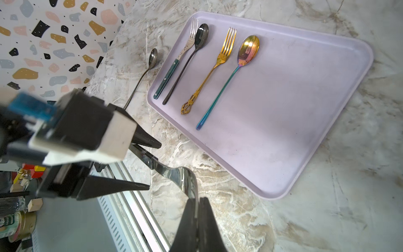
[INFO] the tray at x=283, y=109 end-to-end length: 39 cm
[INFO] camera-to-tray at x=283, y=109 distance: 25 cm
